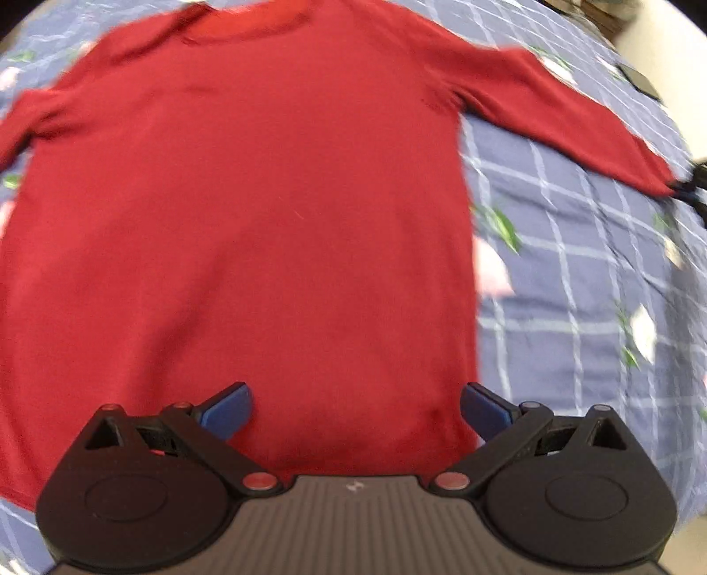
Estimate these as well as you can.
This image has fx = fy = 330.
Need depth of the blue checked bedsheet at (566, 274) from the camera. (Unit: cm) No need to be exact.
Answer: Approximately 21cm.
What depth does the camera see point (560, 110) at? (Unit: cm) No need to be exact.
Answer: Approximately 25cm.
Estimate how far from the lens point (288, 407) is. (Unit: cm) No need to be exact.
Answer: Approximately 16cm.
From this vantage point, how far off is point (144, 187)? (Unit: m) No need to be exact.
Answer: Approximately 0.17m.
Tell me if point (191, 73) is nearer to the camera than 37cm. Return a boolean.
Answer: True
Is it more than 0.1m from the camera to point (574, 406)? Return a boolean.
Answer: True
